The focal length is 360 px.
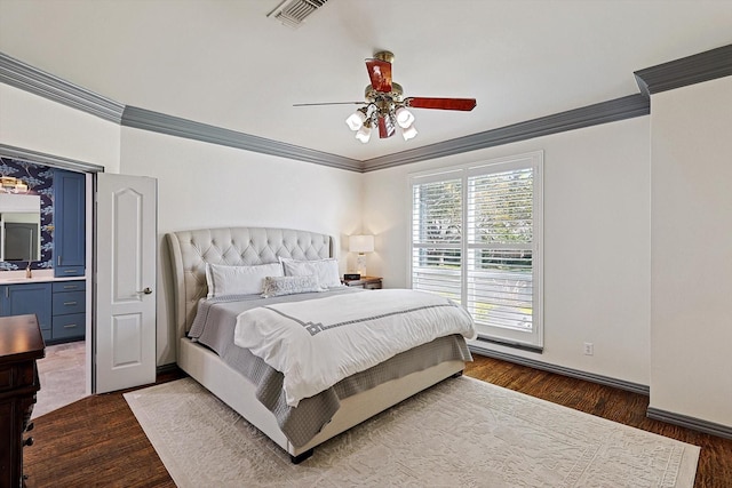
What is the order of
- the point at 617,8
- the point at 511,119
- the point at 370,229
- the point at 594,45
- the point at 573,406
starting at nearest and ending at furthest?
the point at 617,8 < the point at 594,45 < the point at 573,406 < the point at 511,119 < the point at 370,229

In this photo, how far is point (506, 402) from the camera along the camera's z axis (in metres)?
3.21

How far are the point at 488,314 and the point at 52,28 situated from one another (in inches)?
186

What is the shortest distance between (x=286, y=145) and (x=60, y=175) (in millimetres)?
3140

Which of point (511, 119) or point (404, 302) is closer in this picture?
point (404, 302)

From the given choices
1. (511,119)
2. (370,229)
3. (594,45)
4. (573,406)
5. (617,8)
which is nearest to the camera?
(617,8)

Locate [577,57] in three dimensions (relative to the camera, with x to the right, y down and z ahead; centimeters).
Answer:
(159, -140, 268)

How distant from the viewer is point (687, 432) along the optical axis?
8.91 ft

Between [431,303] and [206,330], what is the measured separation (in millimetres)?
2217

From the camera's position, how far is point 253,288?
4066mm

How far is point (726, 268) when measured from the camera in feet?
8.63

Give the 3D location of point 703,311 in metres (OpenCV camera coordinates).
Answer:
(2.58, 0.51, 2.71)

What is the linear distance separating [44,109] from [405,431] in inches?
153

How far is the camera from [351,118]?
2.70 meters

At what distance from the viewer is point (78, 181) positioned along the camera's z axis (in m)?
5.04

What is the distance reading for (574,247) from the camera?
3795 mm

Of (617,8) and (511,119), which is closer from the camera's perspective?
(617,8)

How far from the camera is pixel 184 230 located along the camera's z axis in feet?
13.5

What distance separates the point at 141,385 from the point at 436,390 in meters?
2.93

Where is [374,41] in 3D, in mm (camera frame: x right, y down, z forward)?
(59, -1387, 2439)

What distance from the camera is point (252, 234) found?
457cm

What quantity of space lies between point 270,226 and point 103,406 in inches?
103
